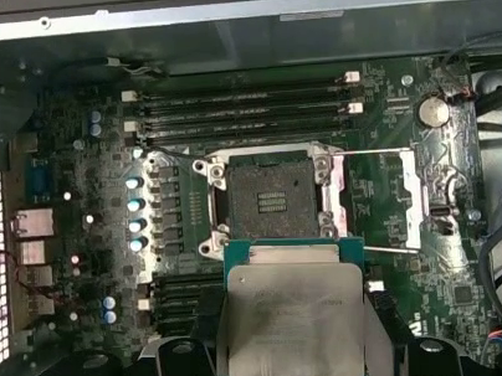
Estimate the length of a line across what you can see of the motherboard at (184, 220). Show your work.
Actual span ≈ 30.1 cm
Opposite edges: (16, 230), (482, 204)
Span in pixels = √((482 - 16)² + (230 - 204)²) = 467 px
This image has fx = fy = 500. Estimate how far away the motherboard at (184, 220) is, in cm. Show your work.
Depth = focal length × actual span / span in pixels = 500 × 30.1 / 467 = 32.2 cm
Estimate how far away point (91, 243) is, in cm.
33.1
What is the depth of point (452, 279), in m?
0.33
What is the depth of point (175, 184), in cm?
33.2
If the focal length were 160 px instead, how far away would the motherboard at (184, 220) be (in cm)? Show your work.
Depth = focal length × actual span / span in pixels = 160 × 30.1 / 467 = 10.3 cm
